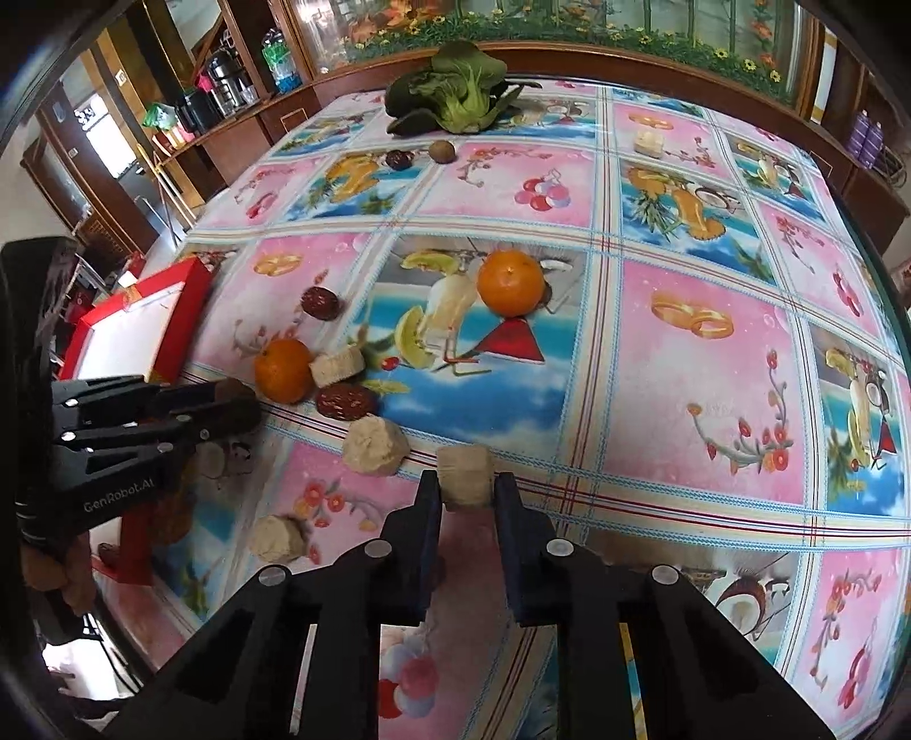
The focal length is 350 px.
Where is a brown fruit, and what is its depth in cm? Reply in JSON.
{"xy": [346, 402], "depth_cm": 15.4}
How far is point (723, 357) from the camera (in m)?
0.15
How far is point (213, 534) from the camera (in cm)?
14.7
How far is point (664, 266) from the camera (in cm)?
17.9
